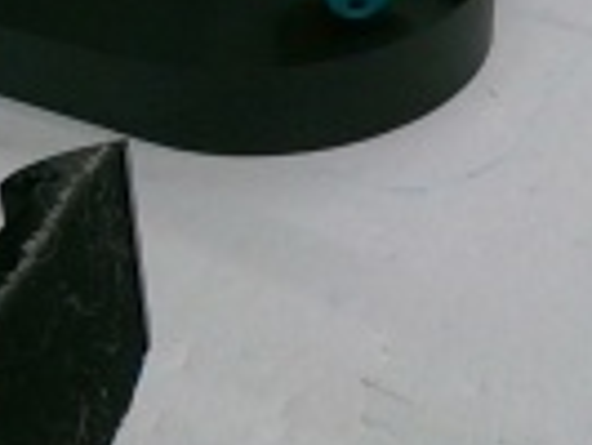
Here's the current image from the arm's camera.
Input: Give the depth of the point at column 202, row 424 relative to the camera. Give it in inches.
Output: About 8.5 in.
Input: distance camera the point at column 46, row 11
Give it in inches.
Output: About 14.6 in.
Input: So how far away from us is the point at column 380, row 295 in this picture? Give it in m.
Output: About 0.243 m.
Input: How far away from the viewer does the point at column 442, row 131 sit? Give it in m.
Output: About 0.294 m.
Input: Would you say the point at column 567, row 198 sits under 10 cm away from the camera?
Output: No.
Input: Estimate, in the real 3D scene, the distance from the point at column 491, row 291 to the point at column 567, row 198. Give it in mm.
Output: About 44 mm.
